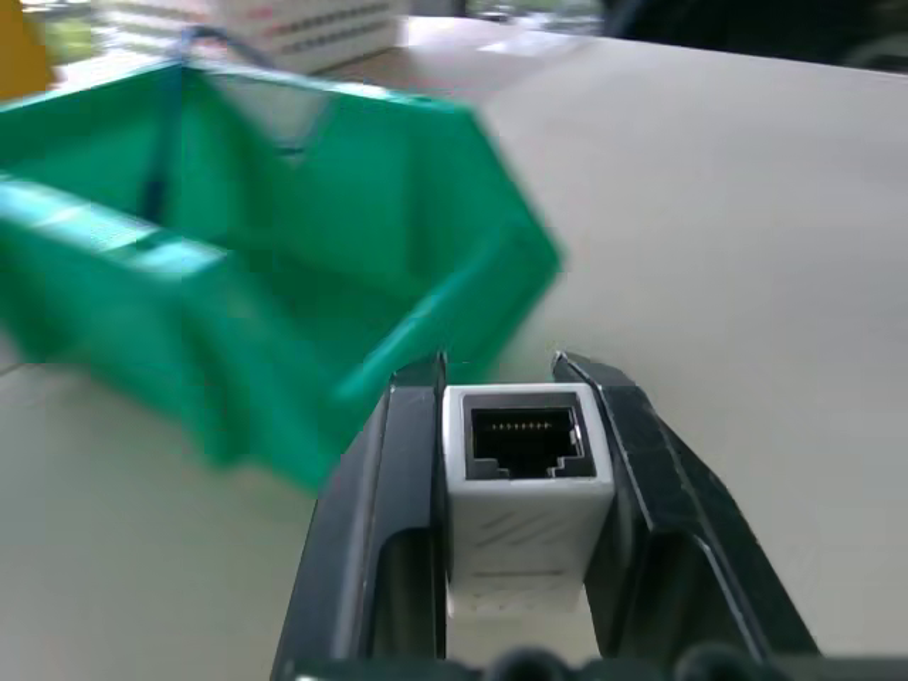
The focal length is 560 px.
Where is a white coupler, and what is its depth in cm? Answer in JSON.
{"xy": [524, 483], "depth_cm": 6.4}
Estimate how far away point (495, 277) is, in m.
0.169
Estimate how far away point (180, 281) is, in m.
0.107
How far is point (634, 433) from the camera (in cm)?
6.7
